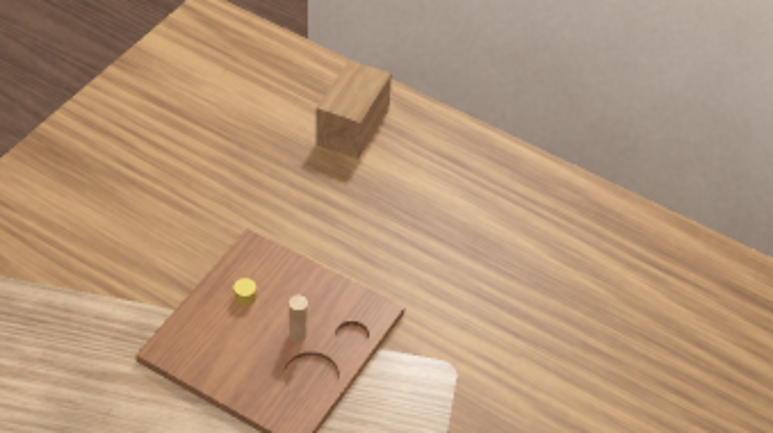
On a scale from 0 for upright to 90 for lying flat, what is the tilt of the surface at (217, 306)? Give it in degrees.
90
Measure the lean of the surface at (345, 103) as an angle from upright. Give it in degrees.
88
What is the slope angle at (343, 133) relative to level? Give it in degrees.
90
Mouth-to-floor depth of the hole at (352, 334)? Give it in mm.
6
